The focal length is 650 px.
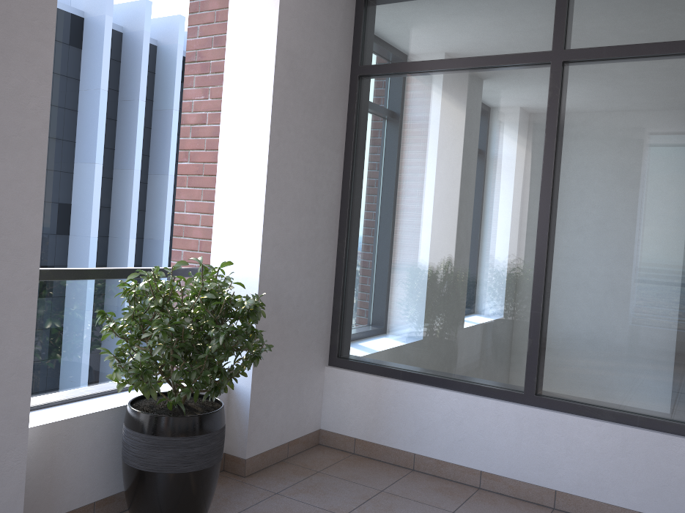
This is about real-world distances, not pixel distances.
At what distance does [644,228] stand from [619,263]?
21cm

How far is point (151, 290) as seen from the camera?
8.75ft

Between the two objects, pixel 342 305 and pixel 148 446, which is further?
pixel 342 305

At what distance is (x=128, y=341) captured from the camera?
9.33ft

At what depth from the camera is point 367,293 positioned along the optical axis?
4.05 meters

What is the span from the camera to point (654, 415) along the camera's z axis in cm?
324

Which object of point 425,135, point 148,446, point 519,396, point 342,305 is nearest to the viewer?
point 148,446

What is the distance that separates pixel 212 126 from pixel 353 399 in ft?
6.05

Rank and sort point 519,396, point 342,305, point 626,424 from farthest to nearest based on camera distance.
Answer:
point 342,305
point 519,396
point 626,424

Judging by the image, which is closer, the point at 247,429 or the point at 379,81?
the point at 247,429

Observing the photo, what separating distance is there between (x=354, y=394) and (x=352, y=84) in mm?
1938

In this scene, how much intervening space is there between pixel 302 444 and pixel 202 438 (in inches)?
53.4

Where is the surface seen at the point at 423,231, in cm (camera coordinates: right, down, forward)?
(48, -15, 387)

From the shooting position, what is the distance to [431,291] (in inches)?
151

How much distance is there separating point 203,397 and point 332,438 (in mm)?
1297

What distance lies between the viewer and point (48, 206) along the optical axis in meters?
58.5

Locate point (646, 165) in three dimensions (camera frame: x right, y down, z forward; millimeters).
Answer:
(1521, -455, 3261)

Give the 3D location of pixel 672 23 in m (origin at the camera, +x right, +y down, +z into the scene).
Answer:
(1.63, -1.15, 3.21)

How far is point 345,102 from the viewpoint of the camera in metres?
4.08

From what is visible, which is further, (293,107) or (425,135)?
(425,135)

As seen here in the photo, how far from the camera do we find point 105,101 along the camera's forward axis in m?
59.2

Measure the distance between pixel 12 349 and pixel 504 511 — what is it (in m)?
2.45

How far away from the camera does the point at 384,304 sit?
3.99m
